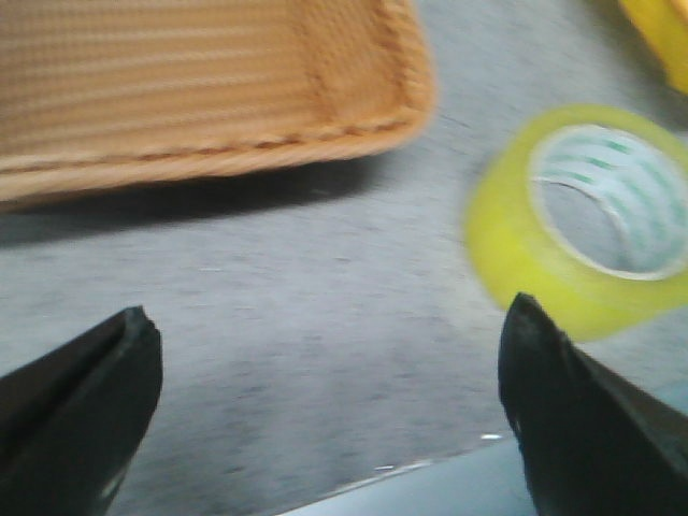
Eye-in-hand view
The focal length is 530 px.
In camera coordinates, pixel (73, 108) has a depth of 26cm.
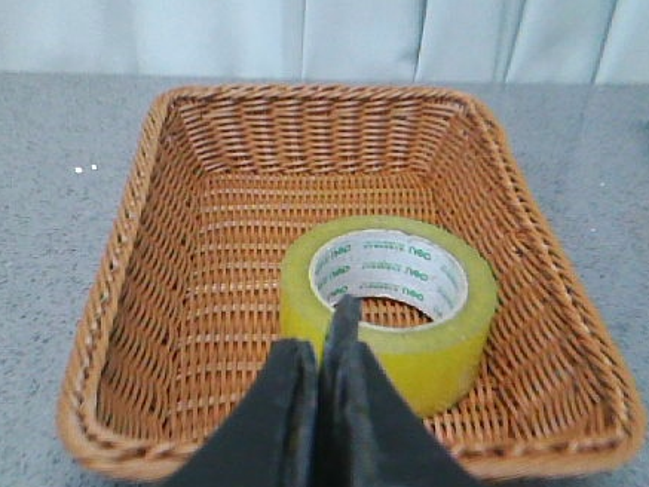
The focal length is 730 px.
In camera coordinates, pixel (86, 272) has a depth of 46cm.
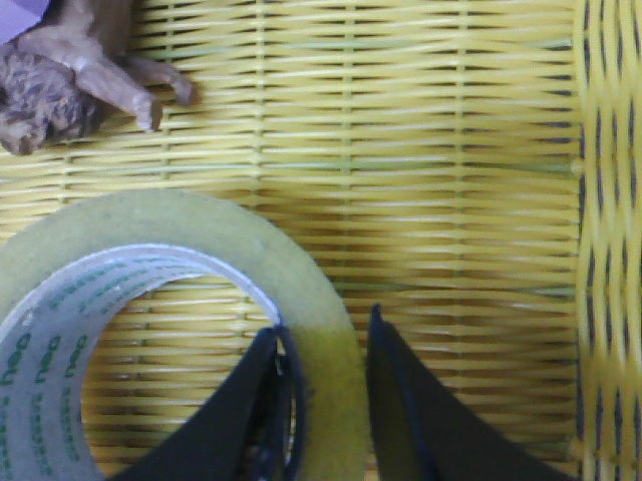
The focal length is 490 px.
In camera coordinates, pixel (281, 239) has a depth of 12cm.
